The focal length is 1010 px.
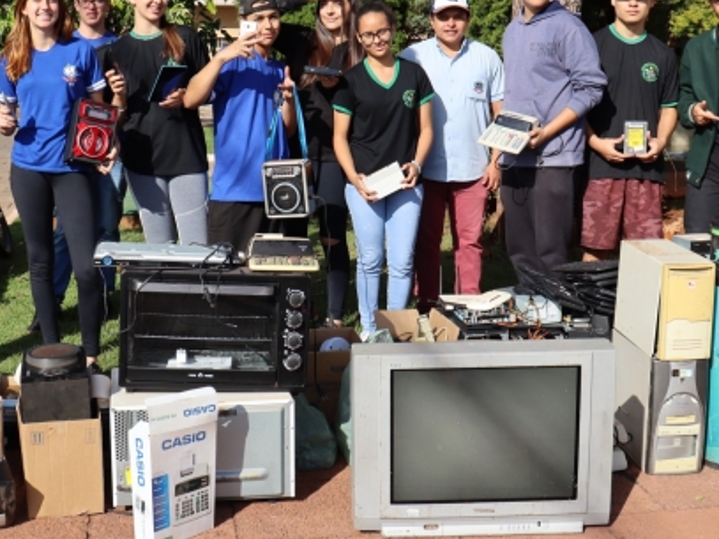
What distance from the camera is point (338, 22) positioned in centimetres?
578

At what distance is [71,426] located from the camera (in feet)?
12.8

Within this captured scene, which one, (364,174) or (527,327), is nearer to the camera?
(527,327)

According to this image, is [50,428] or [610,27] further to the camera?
[610,27]

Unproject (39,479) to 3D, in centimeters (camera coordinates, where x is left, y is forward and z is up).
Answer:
(124, 392, -82)

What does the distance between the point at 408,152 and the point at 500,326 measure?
1.30 metres

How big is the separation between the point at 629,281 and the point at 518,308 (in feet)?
1.65

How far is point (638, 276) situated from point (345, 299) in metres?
2.31

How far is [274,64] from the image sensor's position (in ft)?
17.2

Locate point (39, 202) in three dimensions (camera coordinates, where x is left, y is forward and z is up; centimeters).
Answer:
(165, 512, 34)

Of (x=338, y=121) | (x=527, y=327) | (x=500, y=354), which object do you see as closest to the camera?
(x=500, y=354)

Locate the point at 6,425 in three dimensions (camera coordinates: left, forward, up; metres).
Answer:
(1.54, 4.36, -0.68)

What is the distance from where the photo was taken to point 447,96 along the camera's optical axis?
5.61 meters

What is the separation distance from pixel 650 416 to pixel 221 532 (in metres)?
1.86

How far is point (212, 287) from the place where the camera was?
405 cm

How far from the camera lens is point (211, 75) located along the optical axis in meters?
4.94

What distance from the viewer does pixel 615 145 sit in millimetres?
5727

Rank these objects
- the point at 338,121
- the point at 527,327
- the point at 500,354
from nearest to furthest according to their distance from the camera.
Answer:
1. the point at 500,354
2. the point at 527,327
3. the point at 338,121

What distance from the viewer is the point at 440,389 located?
148 inches

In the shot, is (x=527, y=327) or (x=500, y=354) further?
(x=527, y=327)

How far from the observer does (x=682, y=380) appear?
4.37 meters

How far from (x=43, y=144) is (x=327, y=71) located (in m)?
1.50

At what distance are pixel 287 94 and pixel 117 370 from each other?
177 centimetres
